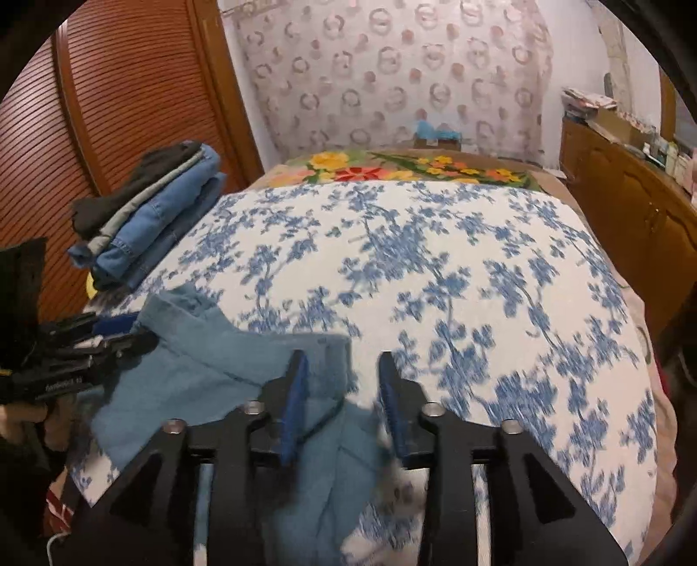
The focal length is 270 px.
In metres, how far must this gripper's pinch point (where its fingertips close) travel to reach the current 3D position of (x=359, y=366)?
0.036

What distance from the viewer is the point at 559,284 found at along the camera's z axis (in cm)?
16.8

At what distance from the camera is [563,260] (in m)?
0.184

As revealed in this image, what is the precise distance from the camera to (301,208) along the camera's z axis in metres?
0.323

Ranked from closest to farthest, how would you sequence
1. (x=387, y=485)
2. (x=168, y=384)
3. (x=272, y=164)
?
(x=387, y=485) → (x=168, y=384) → (x=272, y=164)

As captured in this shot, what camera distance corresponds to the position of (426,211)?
0.888ft

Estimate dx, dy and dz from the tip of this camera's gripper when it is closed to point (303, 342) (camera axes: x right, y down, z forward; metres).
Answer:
(-0.025, -0.001, 0.042)

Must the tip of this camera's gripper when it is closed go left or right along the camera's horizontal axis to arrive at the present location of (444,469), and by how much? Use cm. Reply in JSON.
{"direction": "right", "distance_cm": 2.5}

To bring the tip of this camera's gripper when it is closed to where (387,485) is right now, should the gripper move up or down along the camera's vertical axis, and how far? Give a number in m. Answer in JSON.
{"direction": "down", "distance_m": 0.063}

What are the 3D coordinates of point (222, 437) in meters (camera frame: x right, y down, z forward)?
(-0.033, 0.042, 0.061)

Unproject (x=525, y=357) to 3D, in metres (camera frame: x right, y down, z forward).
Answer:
(0.118, 0.044, 0.138)

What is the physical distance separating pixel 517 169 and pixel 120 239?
1.408 meters

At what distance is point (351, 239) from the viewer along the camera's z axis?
257 mm

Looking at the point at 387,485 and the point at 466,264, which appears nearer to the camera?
the point at 387,485

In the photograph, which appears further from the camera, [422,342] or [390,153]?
[390,153]

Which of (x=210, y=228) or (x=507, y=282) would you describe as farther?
(x=210, y=228)

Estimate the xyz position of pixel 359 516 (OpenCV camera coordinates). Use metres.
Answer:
(0.009, 0.113, 0.097)

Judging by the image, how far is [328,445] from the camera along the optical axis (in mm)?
126

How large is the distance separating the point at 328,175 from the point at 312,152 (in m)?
1.099

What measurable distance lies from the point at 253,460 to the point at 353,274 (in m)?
0.175

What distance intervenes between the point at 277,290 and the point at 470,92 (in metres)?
1.949

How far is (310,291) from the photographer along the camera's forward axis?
0.710ft

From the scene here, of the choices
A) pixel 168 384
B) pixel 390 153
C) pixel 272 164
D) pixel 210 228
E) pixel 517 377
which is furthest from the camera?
pixel 272 164

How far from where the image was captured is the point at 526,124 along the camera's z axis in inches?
49.85

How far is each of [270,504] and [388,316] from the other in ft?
0.463

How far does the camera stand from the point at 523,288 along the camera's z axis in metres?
0.176

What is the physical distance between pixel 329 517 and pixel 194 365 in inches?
5.49
